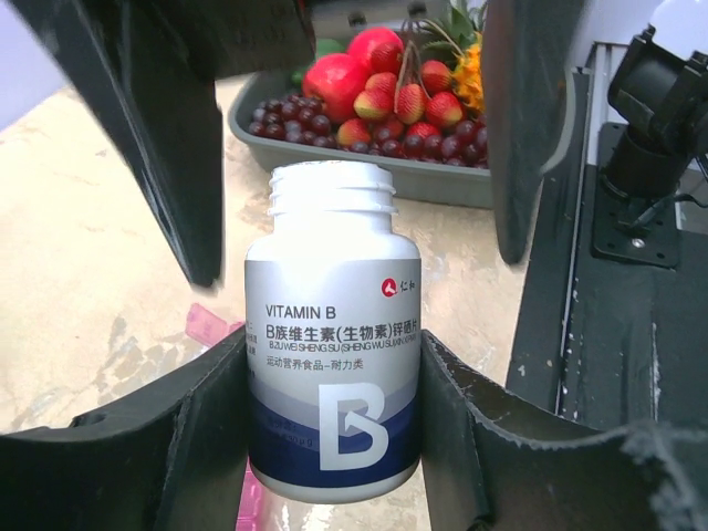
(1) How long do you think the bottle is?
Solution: around 9 cm
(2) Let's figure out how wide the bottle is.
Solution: around 5 cm
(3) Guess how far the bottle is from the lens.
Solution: around 10 cm
